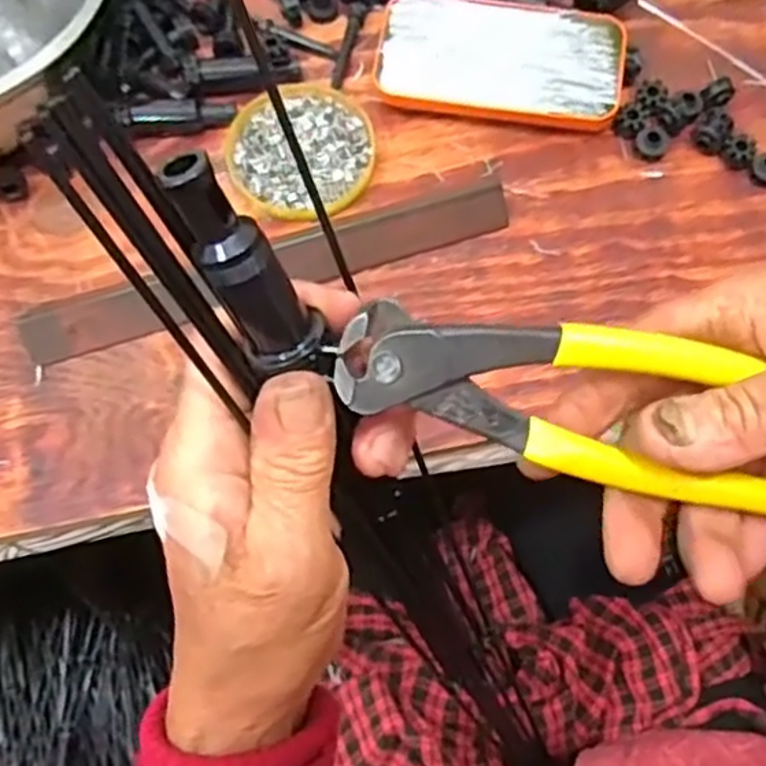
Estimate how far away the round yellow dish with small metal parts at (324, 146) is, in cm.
48.3
